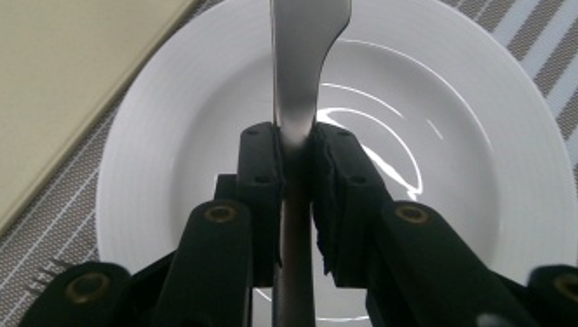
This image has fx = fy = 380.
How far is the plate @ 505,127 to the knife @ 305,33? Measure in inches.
Approximately 5.1in.

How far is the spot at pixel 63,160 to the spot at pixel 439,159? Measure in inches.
Approximately 7.6in.

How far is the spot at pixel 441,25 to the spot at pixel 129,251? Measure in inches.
Approximately 6.9in.

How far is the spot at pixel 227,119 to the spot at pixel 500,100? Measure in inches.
Approximately 5.1in.

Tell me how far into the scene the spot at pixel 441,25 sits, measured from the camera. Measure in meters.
Approximately 0.179m.

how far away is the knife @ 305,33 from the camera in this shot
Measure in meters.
Approximately 0.098m.

